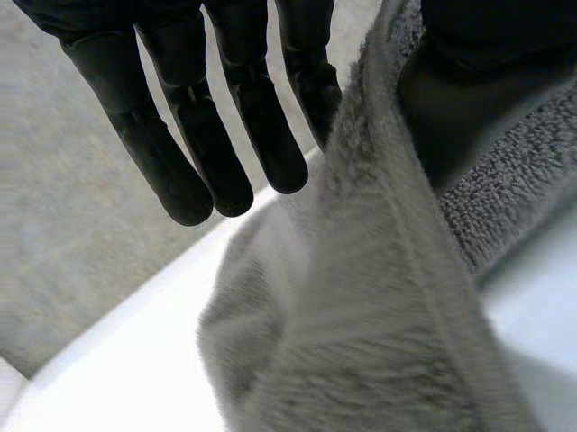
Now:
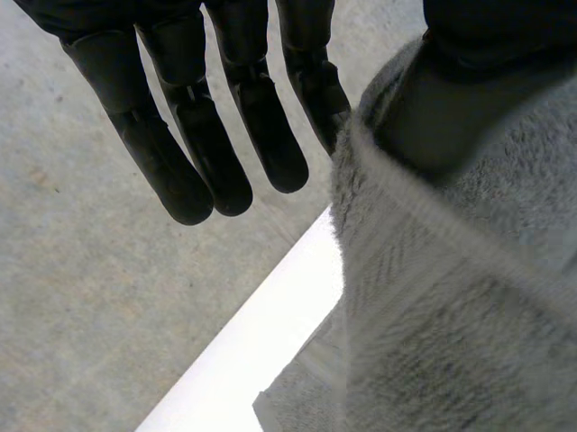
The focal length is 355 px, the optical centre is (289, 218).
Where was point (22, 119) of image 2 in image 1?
out of view
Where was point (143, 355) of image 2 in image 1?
[116, 247]
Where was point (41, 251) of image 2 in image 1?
[11, 112]
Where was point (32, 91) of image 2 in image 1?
out of view
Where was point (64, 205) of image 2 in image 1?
[42, 65]
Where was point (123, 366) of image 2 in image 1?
[93, 253]
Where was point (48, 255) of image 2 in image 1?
[20, 118]
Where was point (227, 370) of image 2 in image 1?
[194, 269]
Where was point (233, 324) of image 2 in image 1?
[216, 231]
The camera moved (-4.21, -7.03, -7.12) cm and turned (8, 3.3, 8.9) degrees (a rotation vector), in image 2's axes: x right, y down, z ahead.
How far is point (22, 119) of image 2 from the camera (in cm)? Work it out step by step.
Match in image 1: out of view, so can't triangulate
Depth ≈ 57.5 cm
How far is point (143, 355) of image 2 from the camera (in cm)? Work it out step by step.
Match in image 1: (116, 247)
Lens distortion: small
With the camera's turn undone = (116, 247) rotated by (-8, -3.3, -8.9) degrees = (96, 329)
Parallax in x = 96 − 143 = -47 px
Pixels from centre = 96 − 289 = -193 px
Depth = (focal length × move right − pixels from centre × move ahead) ÷ parallax = (355 × (-4.21) − (-193) × (-7.12)) ÷ (-47) = (-1494.55 − 1374.16) ÷ (-47) = -2868.71 ÷ (-47) = 61.0 cm
